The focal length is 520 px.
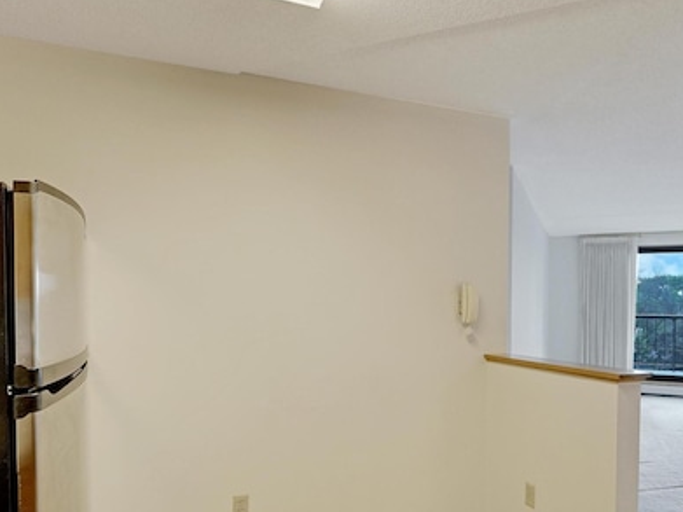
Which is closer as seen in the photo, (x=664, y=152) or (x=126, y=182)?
(x=126, y=182)

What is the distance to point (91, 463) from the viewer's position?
7.30ft

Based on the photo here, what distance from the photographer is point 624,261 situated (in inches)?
265

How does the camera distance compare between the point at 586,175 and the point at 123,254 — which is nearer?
the point at 123,254

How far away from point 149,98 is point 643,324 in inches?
282

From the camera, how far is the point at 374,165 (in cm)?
275

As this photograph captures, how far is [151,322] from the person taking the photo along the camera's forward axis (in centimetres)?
235

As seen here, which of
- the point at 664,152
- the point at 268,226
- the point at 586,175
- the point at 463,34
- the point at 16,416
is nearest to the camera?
the point at 16,416

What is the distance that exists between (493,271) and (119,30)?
83.6 inches

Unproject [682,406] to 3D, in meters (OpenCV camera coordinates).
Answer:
(4.38, 1.93, 6.21)

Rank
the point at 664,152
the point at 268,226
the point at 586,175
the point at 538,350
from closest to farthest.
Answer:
1. the point at 268,226
2. the point at 664,152
3. the point at 586,175
4. the point at 538,350

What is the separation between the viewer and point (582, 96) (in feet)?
8.90

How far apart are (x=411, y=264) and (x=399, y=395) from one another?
0.70 meters

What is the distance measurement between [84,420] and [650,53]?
2772 mm

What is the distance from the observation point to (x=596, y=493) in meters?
2.02

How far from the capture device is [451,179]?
289 centimetres

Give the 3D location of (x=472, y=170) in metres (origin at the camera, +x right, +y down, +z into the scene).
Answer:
(0.75, -0.48, 2.93)

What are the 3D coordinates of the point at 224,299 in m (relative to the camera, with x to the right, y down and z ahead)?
(-0.54, 0.21, 2.46)

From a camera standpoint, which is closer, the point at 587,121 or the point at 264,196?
the point at 264,196

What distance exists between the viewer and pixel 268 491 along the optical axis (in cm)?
243

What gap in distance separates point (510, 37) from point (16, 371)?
2.07 metres

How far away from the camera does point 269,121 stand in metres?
2.59

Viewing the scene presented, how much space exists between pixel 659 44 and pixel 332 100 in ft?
4.84
